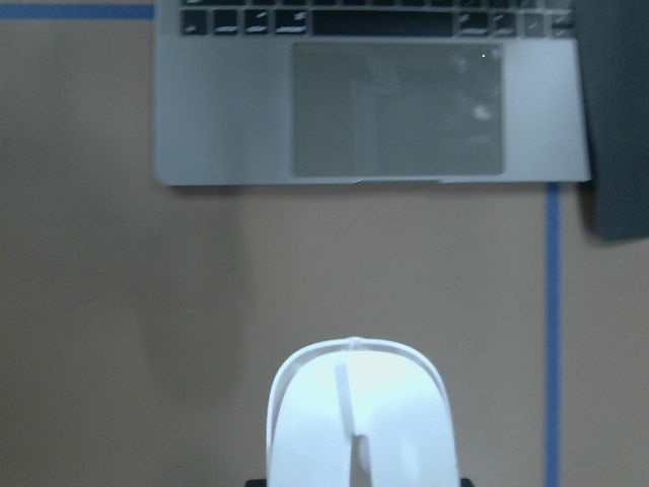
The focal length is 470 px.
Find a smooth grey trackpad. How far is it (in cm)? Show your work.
Position in the image: (381, 109)
Edge pixels: (294, 109), (500, 109)
Size in pixels = 500 − 294 = 206 px
Physical size ≈ 13.4 cm
Distance from the camera = focal length × physical size / size in pixels = 470 × 13.4 / 206 = 30.6 cm
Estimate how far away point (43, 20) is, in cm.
29.7
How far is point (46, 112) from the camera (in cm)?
29.5
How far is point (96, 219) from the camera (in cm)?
29.4
